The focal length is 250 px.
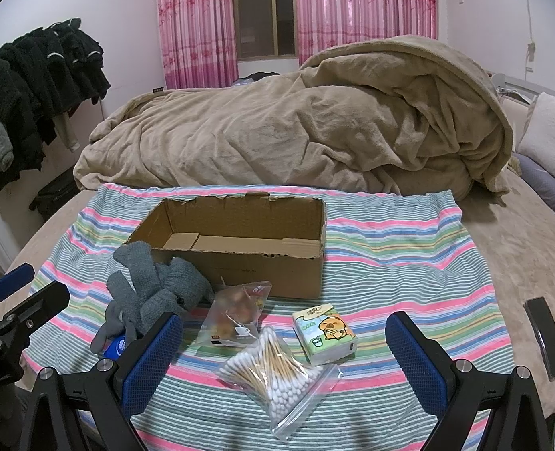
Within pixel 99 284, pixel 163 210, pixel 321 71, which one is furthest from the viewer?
pixel 321 71

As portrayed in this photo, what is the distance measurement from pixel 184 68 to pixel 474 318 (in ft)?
10.408

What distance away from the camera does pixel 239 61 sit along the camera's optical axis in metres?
2.368

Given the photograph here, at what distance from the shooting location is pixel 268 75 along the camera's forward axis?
1138 millimetres

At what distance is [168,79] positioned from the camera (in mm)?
2418

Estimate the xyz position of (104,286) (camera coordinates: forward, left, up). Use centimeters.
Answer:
(29.2, 25.7, -8.5)

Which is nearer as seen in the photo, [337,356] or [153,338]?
[153,338]

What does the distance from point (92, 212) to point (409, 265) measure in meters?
0.615

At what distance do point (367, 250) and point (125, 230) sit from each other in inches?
17.68

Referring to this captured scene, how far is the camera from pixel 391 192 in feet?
1.533

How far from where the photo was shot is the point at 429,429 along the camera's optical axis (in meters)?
0.137

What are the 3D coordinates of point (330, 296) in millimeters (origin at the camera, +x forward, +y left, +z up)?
(283, -64, -85)

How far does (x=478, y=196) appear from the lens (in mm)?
538

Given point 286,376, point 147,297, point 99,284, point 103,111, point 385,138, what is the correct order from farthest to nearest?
point 103,111, point 385,138, point 99,284, point 147,297, point 286,376

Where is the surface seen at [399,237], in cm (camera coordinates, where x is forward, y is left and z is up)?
(36.9, -20.0, -1.8)

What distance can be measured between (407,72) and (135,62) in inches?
108.92

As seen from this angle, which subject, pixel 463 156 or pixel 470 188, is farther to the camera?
pixel 470 188

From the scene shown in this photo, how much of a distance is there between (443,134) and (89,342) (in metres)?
0.671

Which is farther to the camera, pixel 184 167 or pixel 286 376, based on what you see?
pixel 184 167

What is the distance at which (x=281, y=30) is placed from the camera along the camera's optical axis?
2.146 m

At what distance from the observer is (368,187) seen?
0.475m

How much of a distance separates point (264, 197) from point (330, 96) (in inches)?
10.94

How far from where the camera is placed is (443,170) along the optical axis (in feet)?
1.501
